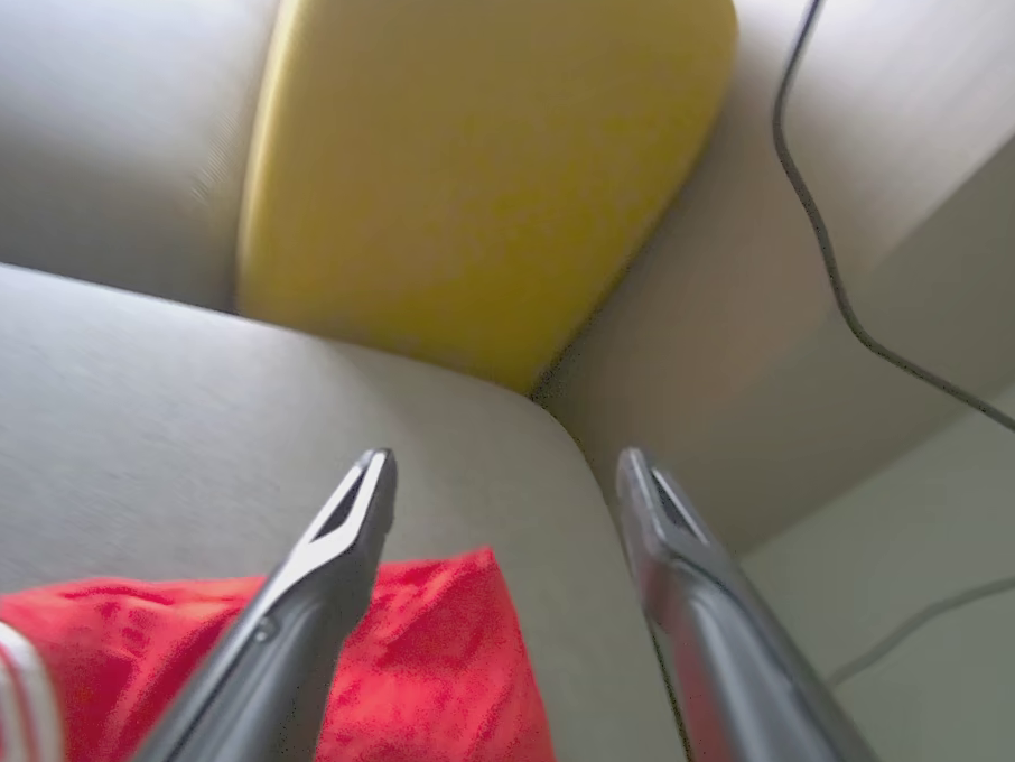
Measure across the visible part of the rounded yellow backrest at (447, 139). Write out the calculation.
Real size ≈ 29.7 cm
Edge pixels: (262, 97), (674, 192)
Apparent size = √((674 - 262)² + (192 - 97)²) = 423 px
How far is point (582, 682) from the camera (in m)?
0.312
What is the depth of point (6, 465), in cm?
24.5
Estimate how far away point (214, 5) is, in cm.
78.2
